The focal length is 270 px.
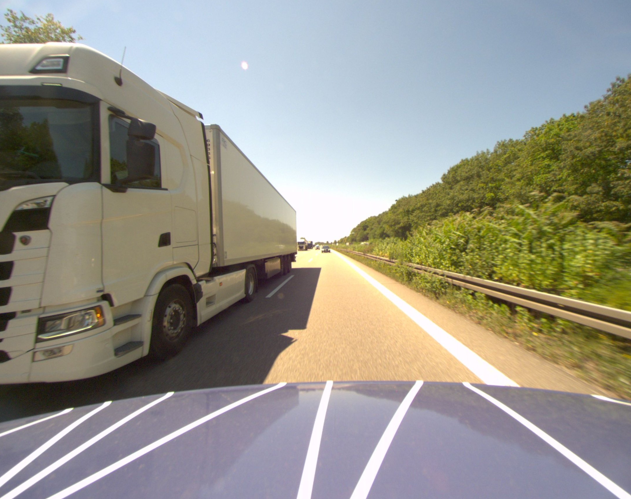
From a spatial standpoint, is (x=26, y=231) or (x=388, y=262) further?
(x=388, y=262)

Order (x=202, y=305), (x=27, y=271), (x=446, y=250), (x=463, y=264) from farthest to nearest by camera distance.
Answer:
(x=446, y=250) → (x=463, y=264) → (x=202, y=305) → (x=27, y=271)

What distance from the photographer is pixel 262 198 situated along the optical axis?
361 inches

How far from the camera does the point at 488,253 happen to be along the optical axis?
5644 millimetres

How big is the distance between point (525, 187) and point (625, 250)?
3674cm

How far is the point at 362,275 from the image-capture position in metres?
13.7

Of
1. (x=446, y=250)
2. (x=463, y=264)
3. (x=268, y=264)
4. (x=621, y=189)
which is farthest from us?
(x=621, y=189)

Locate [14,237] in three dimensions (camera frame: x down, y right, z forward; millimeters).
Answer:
(-114, -2941, 2785)

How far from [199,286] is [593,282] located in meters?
6.26

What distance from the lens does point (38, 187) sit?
2.85m

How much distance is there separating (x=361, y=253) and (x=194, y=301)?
21.6 metres

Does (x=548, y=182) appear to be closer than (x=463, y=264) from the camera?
No

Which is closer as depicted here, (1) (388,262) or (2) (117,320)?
(2) (117,320)

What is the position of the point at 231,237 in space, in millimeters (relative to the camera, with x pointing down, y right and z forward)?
(-267, -1886, 6177)

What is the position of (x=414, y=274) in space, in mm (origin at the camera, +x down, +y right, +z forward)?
(894, 3654, 9503)

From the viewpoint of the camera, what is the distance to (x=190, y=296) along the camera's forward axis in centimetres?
452

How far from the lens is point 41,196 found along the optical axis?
2760 millimetres

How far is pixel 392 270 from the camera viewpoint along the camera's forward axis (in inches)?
461

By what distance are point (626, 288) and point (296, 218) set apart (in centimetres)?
1647

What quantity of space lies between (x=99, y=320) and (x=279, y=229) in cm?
933

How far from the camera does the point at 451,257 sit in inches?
278

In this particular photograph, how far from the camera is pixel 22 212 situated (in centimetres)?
279

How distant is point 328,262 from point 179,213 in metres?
20.0
